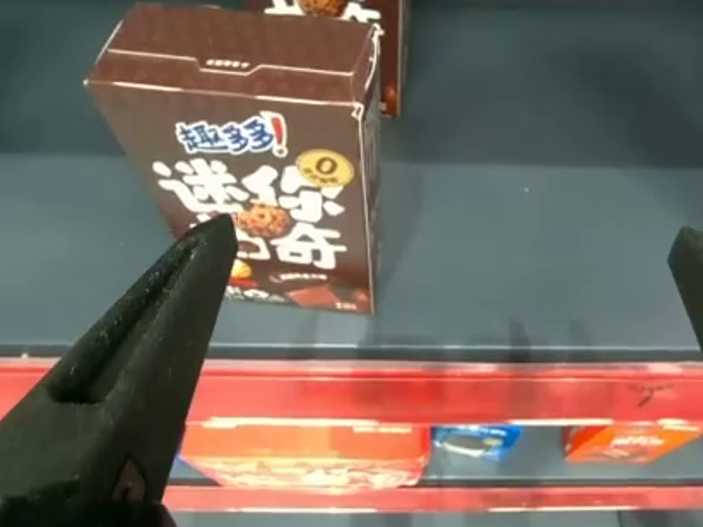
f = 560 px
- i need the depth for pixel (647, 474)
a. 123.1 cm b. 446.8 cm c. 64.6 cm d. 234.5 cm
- c
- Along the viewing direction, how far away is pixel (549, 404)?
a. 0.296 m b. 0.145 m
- a
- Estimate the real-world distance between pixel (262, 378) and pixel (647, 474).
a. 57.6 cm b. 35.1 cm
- a
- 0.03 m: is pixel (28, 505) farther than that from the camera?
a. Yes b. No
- a
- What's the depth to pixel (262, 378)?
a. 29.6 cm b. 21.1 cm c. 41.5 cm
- a
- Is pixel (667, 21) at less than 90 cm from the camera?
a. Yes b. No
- a
